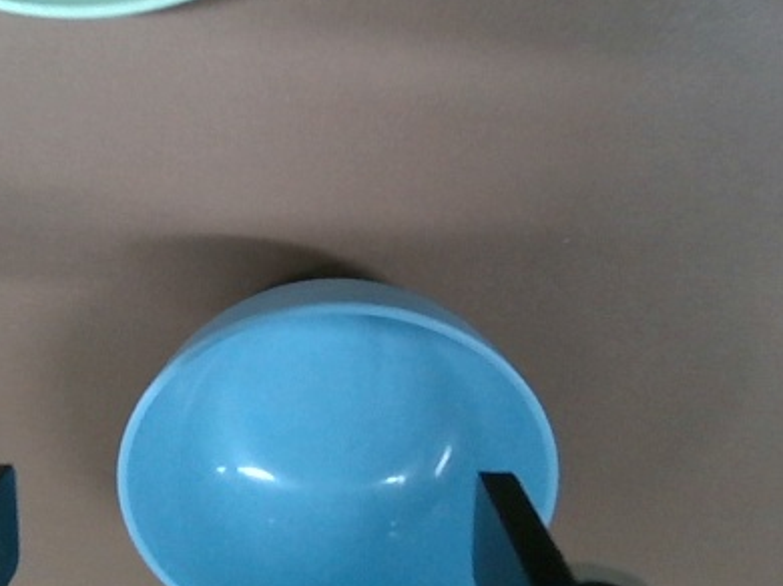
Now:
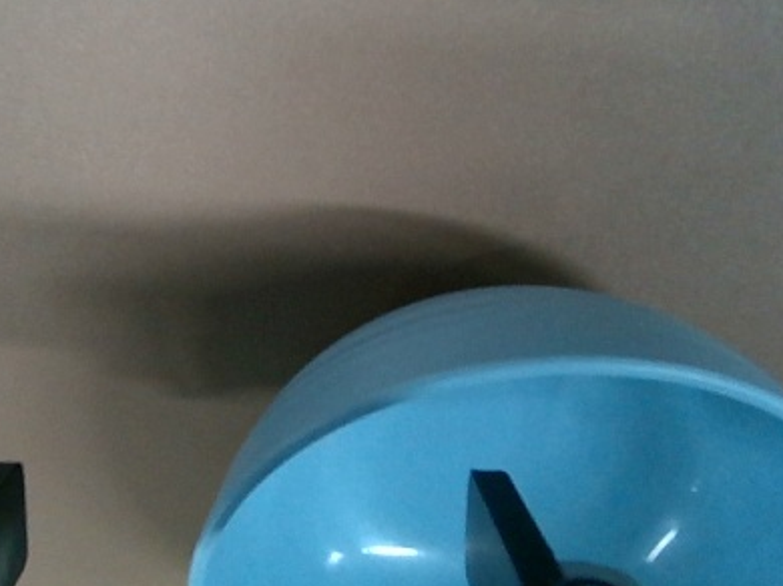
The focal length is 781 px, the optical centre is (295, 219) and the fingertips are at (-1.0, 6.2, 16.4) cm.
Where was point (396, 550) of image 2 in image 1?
[264, 476]
